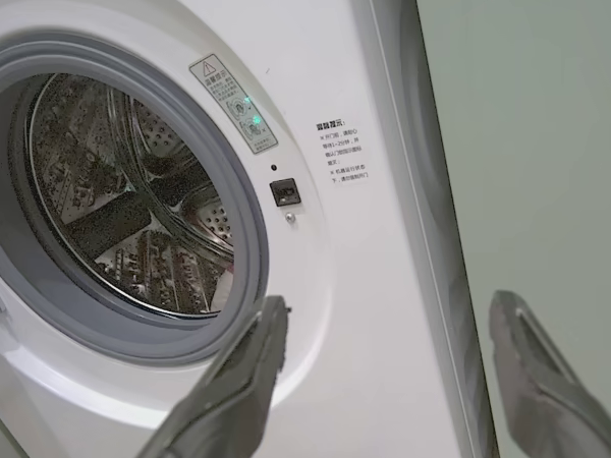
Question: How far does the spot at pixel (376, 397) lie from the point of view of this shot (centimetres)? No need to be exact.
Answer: Roughly 47cm.

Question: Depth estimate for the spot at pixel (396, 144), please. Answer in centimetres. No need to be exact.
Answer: Roughly 36cm.

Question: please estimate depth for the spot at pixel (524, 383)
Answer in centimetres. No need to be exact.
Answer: Roughly 8cm.

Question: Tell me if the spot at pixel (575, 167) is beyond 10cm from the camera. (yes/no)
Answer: Yes.

